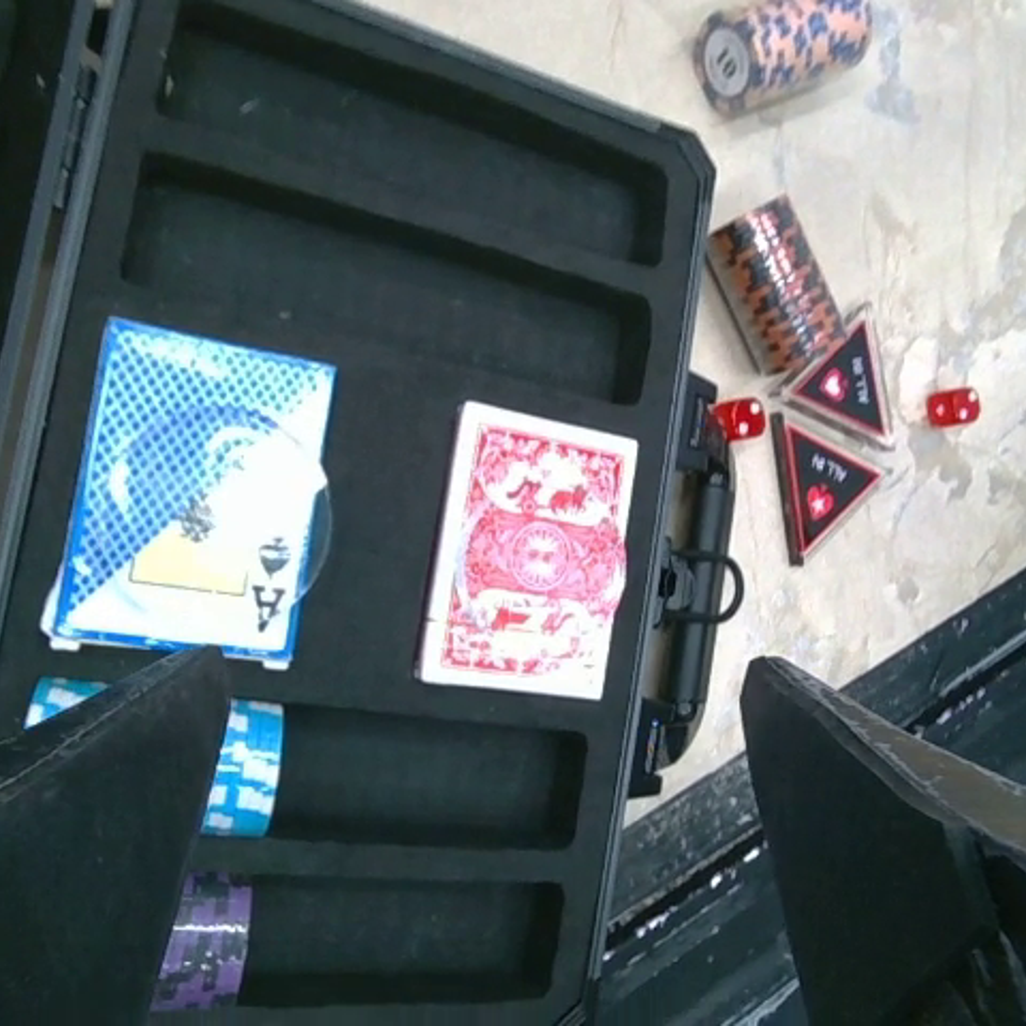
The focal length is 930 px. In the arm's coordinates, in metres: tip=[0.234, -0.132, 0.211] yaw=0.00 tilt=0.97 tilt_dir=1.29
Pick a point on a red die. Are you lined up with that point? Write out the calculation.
Red die: at (954, 407)
Spot straight below the gripper: (325, 629)
Offset right in the picture ≈ 0.304 m
Offset up in the picture ≈ 0.102 m
Picture right, in the arm's axes = (cos(yaw), sin(yaw)) = (cos(0.00), sin(0.00)) = (1.000, 0.000)
Picture up, in the arm's axes = (-sin(yaw), cos(yaw)) = (0.000, 1.000)
Move = offset right × picture right + offset up × picture up = 0.304 × (1.000, 0.000) + 0.102 × (0.000, 1.000) = (0.304, 0.102) m
Target = tip + move = (0.234, -0.132) + (0.304, 0.102) = (0.538, -0.030) m
Distance to move = √(0.304² + 0.102²) = 0.321 m
Lined up (within 0.02 m)? 0.321 ≥ 0.02, so no
